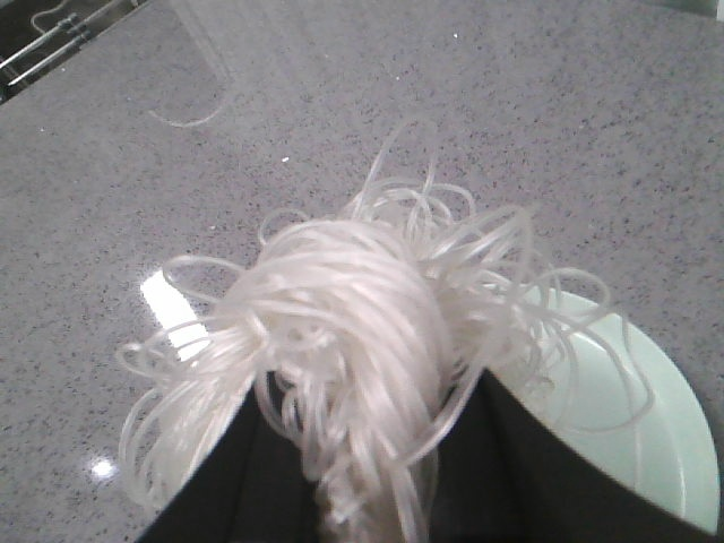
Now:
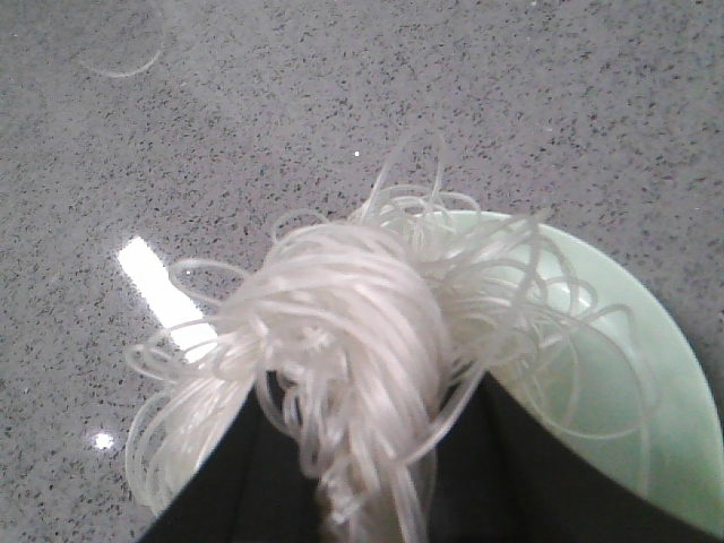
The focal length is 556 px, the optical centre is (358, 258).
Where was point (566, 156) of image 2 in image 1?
[604, 248]
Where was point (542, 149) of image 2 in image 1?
[585, 241]
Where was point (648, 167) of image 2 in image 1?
[668, 263]
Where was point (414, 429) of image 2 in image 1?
moved
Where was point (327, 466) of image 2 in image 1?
moved
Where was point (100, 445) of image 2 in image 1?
hidden
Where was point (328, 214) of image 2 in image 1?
hidden
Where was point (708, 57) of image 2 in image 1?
[717, 182]
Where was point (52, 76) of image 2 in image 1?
[165, 138]
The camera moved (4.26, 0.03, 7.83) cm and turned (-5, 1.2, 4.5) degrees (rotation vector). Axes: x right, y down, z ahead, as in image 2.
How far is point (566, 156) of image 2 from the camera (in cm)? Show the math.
Match in image 1: (604, 248)
Lens distortion: small
With the camera's turn undone = (604, 248) rotated by (5, -1.2, -4.5) degrees = (588, 181)
Parallax in y = 181 - 156 = 25 px
Pixels from centre = 181 - 258 = -77 px
Depth = (focal length * move down - pixels from centre * move ahead) / parallax = (556 * 0.03 - (-77) * 7.83) / 25 = (16.68 - (-602.91)) / 25 = 619.59 / 25 = 24.8 cm
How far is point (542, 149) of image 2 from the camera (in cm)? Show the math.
Match in image 1: (585, 241)
Lens distortion: small
With the camera's turn undone = (585, 241) rotated by (5, -1.2, -4.5) degrees = (569, 175)
Parallax in x = 569 - 542 = 27 px
Pixels from centre = 569 - 358 = 211 px
Depth = (focal length * move right - pixels from centre * move ahead) / parallax = (556 * 4.26 - 211 * 7.83) / 27 = (2368.56 - 1652.13) / 27 = 716.43 / 27 = 26.5 cm
